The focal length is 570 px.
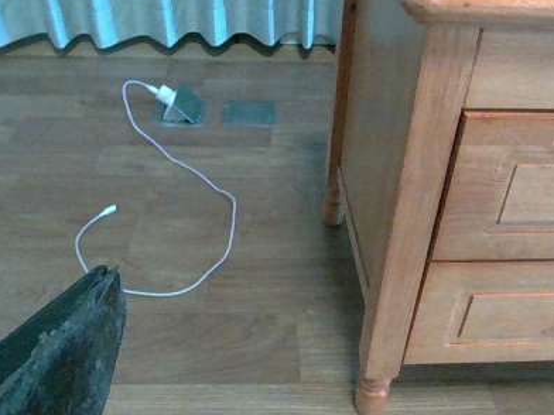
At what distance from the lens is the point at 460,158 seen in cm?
43.6

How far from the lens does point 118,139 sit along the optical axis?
1.205m

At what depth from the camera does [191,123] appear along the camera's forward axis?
4.142ft

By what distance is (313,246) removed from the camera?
931 mm

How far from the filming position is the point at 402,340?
0.575m

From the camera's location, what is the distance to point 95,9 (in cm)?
148.3

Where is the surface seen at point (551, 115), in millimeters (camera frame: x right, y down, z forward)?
(208, -70, 416)

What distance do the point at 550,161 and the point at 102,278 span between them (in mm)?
429

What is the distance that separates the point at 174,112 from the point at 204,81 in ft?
0.669

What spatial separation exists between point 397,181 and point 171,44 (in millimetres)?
1262

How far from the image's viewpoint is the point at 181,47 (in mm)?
1629

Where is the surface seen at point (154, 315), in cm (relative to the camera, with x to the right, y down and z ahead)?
(-17.3, 15.3, 81.4)

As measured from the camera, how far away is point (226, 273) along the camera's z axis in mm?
884

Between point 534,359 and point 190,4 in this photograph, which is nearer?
point 534,359

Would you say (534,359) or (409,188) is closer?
(409,188)

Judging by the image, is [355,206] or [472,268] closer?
[472,268]

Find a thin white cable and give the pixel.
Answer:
[233, 216]

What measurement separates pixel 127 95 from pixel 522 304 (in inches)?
42.92
